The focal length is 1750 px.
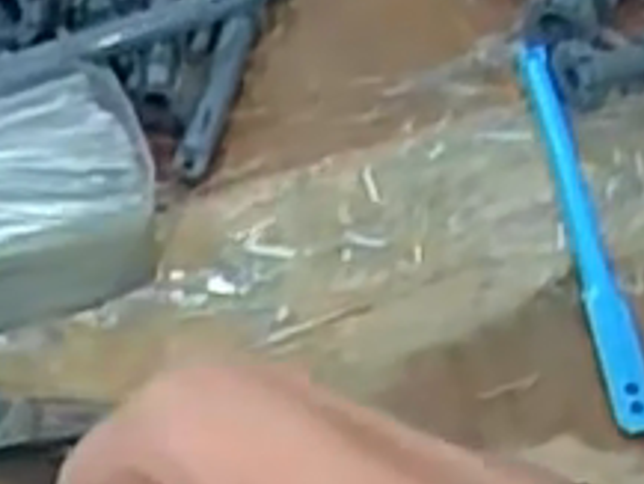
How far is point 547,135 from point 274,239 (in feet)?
0.313

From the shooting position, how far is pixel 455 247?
0.523m

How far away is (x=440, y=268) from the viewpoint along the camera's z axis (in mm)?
517

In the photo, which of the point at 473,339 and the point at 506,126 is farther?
the point at 506,126

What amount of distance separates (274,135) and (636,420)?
146mm

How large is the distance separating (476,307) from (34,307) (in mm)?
127

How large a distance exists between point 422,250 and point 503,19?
0.108m

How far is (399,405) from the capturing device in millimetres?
482

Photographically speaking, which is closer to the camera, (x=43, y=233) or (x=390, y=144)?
(x=43, y=233)

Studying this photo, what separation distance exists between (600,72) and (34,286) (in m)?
0.194

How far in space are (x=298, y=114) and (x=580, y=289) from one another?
4.24 inches

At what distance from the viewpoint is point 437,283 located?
514 millimetres

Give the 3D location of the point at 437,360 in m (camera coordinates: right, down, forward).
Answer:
(0.033, 0.034, 0.496)

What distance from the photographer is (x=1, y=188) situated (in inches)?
19.62

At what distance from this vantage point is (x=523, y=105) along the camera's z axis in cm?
55.9

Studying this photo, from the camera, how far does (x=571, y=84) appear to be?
1.819 ft

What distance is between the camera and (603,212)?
53.5cm

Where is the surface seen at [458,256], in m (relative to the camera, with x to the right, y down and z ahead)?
(0.041, 0.004, 0.521)

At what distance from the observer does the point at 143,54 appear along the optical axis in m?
0.547

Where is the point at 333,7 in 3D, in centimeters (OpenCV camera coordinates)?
(0.4, -8.0, 59.1)
